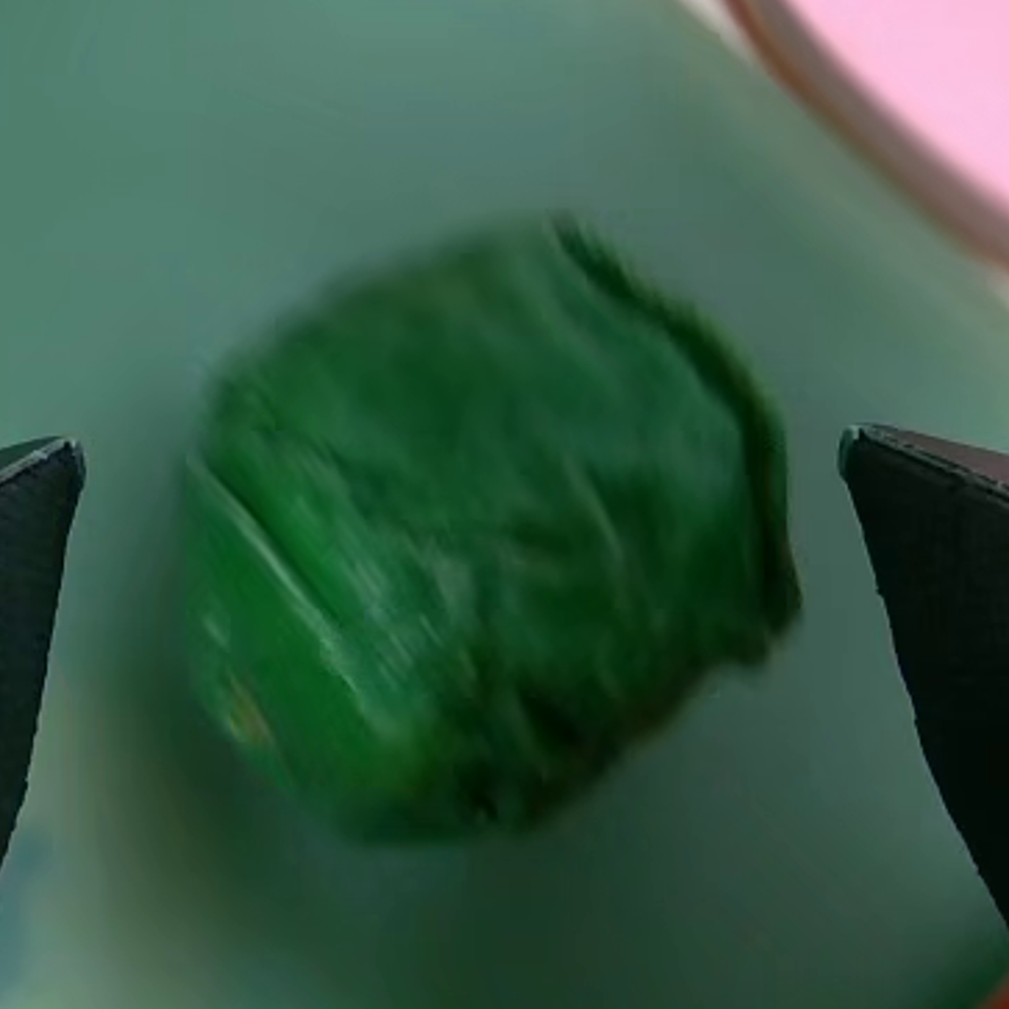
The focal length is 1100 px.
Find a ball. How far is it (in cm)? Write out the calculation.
Pixel: (490, 510)
Edge pixels: (212, 719), (722, 342)
Apparent size = √((722 − 212)² + (719 − 342)²) = 634 px
Real size ≈ 5.9 cm
Distance = focal length × real size ÷ apparent size = 1100 × 5.9 ÷ 634 = 10.2 cm
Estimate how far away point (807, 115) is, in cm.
17.1
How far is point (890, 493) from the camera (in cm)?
9.1
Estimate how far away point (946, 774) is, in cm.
8.4
